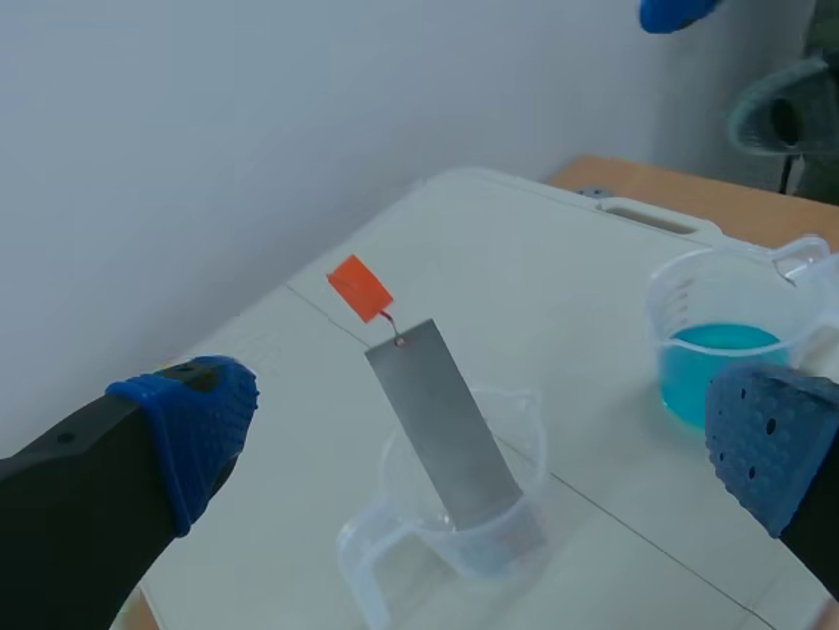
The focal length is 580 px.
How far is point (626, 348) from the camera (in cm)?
44.5
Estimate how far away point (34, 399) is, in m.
0.64
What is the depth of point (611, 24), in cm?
94.6
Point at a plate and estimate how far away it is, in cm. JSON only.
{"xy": [445, 434], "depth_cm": 33.7}
